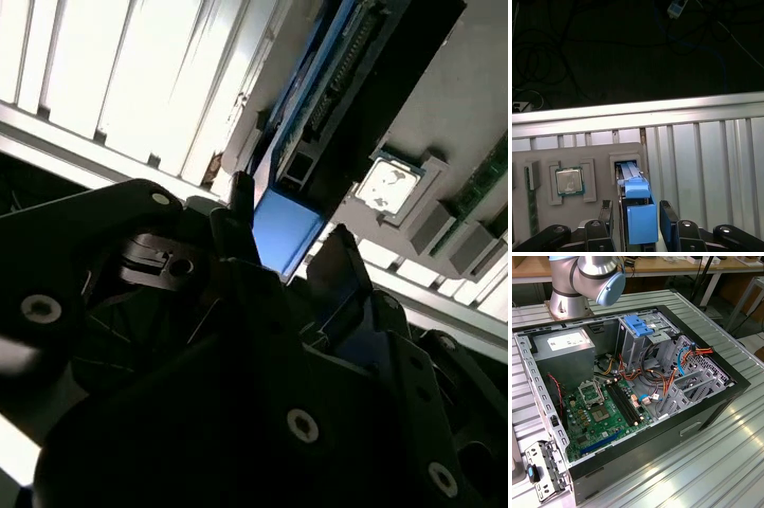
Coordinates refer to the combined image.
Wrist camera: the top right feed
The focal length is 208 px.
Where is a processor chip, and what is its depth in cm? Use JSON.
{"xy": [568, 181], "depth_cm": 27.8}
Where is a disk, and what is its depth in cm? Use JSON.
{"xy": [638, 221], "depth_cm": 14.3}
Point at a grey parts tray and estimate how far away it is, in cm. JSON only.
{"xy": [594, 158], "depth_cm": 29.0}
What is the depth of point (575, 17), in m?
1.112
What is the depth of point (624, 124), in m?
0.302
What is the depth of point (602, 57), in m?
1.119
